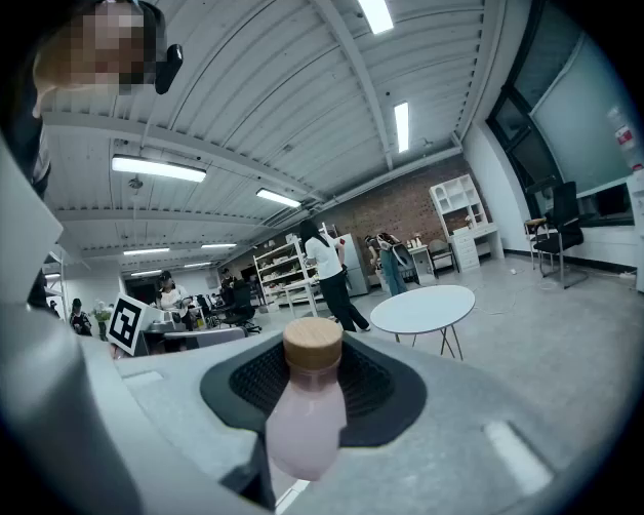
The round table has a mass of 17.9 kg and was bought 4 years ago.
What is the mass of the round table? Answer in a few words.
17.9 kg
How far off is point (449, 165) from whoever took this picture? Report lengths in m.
About 2.85 m.
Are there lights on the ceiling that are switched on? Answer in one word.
Yes
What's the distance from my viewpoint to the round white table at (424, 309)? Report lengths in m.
About 0.64 m.
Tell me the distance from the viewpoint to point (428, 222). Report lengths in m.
About 3.28 m.
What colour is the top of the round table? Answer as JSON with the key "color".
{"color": "white"}
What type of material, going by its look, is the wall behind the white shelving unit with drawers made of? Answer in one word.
Brick
